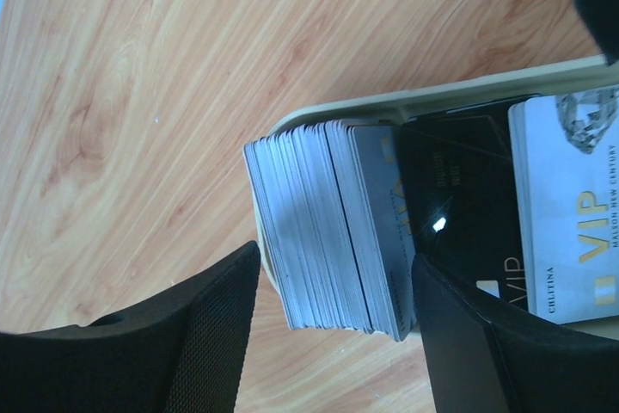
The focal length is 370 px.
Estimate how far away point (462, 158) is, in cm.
15.0
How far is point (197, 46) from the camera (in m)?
0.24
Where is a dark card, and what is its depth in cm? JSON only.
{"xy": [453, 142], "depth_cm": 15.1}
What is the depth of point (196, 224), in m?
0.27
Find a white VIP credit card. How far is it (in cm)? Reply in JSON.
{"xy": [595, 133], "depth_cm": 13.5}
